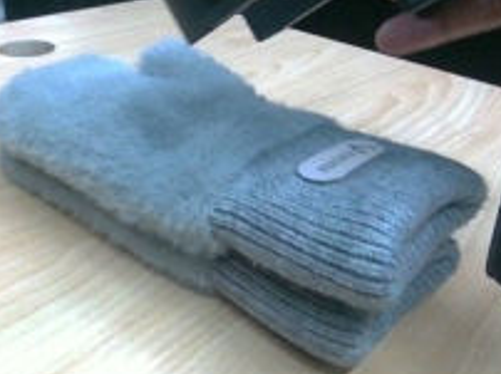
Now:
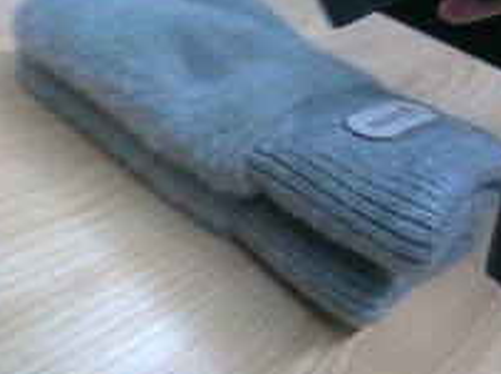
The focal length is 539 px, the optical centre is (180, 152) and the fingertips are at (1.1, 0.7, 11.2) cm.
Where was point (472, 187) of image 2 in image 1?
[424, 213]
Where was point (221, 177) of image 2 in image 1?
[192, 239]
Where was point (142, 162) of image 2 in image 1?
[122, 234]
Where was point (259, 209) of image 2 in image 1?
[234, 264]
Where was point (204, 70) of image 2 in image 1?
[163, 140]
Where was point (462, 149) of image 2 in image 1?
[410, 179]
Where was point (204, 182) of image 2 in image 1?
[178, 246]
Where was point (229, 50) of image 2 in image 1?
[183, 117]
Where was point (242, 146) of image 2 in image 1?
[203, 208]
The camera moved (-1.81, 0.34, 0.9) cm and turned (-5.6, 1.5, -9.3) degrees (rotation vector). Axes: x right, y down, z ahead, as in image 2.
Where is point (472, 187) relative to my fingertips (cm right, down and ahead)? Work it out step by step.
In image 1: (424, 213)
Lens distortion: small
Corrected for the turn = (424, 213) rotated by (5.6, -1.5, 9.3) degrees = (396, 197)
Parallax in x = 396 - 472 = -76 px
Pixels from centre = 396 - 180 = 216 px
Depth = (focal length * move right - pixels from centre * move ahead) / parallax = (539 * (-1.81) - 216 * 0.9) / (-76) = (-975.59 - 194.4) / (-76) = -1169.99 / (-76) = 15.4 cm
Right of the camera = (x - centre x) * depth / focal length = (472 - 180) * 15.4 / 539 = 8.3 cm
Down from the camera = (y - centre y) * depth / focal length = (187 - 152) * 15.4 / 539 = 1.0 cm
From the fingertips = (right, down, depth) - fingertips = (8.3, 1.0, 15.4) - (1.1, 0.7, 11.2) = (7.2, 0.3, 4.2) cm
Is that point where the fingertips would close? no
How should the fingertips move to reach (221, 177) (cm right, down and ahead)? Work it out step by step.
In image 1: (192, 239)
Lens distortion: small
Corrected for the turn = (192, 239) rotated by (5.6, -1.5, 9.3) degrees = (168, 185)
Parallax in x = 168 - 221 = -53 px
Pixels from centre = 168 - 180 = -12 px
Depth = (focal length * move right - pixels from centre * move ahead) / parallax = (539 * (-1.81) - (-12) * 0.9) / (-53) = (-975.59 - (-10.8)) / (-53) = -964.79 / (-53) = 18.2 cm
Right of the camera = (x - centre x) * depth / focal length = (221 - 180) * 18.2 / 539 = 1.4 cm
Down from the camera = (y - centre y) * depth / focal length = (177 - 152) * 18.2 / 539 = 0.8 cm
From the fingertips = (right, down, depth) - fingertips = (1.4, 0.8, 18.2) - (1.1, 0.7, 11.2) = (0.3, 0.1, 7.0) cm
Is that point where the fingertips would close? no
